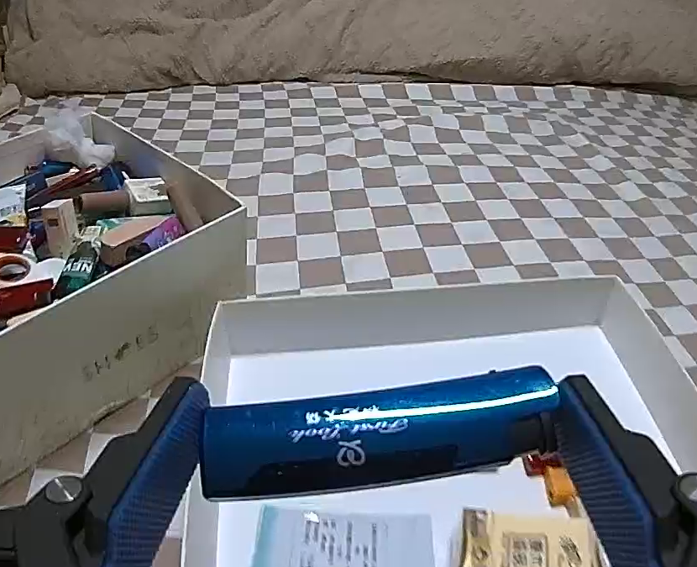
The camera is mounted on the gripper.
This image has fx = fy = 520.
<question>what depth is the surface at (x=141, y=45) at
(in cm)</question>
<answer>75.4 cm</answer>
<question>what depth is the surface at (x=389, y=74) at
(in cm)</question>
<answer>85.2 cm</answer>
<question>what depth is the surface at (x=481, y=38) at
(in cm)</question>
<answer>82.4 cm</answer>
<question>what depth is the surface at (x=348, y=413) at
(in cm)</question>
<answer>10.4 cm</answer>
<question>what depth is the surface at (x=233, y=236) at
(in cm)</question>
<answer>36.3 cm</answer>
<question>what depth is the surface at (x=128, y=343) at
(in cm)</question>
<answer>32.2 cm</answer>
